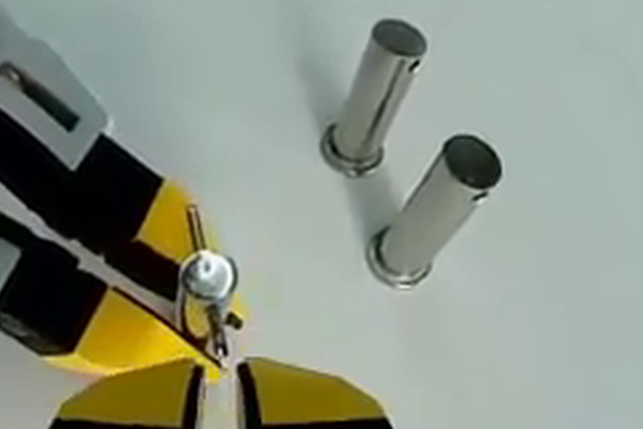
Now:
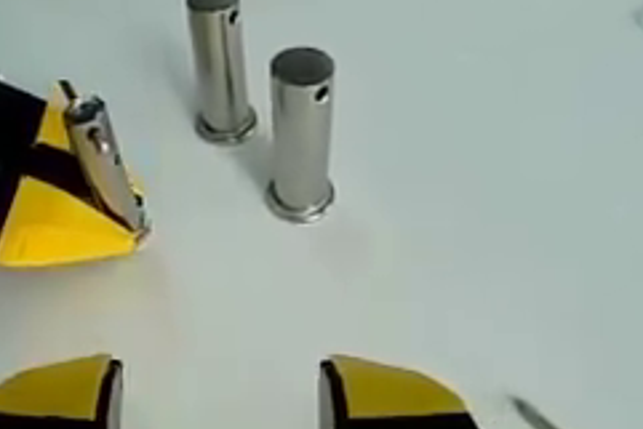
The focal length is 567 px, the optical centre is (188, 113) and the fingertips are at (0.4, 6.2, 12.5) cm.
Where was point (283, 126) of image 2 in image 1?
[423, 201]
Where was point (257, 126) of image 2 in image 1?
[381, 168]
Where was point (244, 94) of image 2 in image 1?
[383, 133]
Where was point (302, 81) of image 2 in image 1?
[469, 179]
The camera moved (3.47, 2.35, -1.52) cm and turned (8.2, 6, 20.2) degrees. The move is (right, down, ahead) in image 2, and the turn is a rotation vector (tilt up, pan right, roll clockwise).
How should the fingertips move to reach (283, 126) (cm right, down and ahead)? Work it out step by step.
In image 1: (423, 201)
Lens distortion: too large to triangulate
Depth by eye ~ 18.0 cm
Right of the camera = (x - centre x) * depth / focal length = (283 - 188) * 18.0 / 567 = 3.0 cm
Down from the camera = (y - centre y) * depth / focal length = (126 - 113) * 18.0 / 567 = 0.4 cm
Offset = (right, down, depth) - fingertips = (3.0, 0.4, 18.0) - (0.4, 6.2, 12.5) = (2.6, -5.8, 5.5) cm
Would closing now pinch that exact spot? no
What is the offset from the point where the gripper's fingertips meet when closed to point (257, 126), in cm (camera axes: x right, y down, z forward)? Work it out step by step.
In image 1: (381, 168)
Lens distortion: too large to triangulate
Depth by eye ~ 24.4 cm
Right of the camera = (x - centre x) * depth / focal length = (257 - 188) * 24.4 / 567 = 3.0 cm
Down from the camera = (y - centre y) * depth / focal length = (126 - 113) * 24.4 / 567 = 0.6 cm
Offset = (right, down, depth) - fingertips = (3.0, 0.6, 24.4) - (0.4, 6.2, 12.5) = (2.6, -5.6, 11.9) cm
Would closing now pinch that exact spot? no
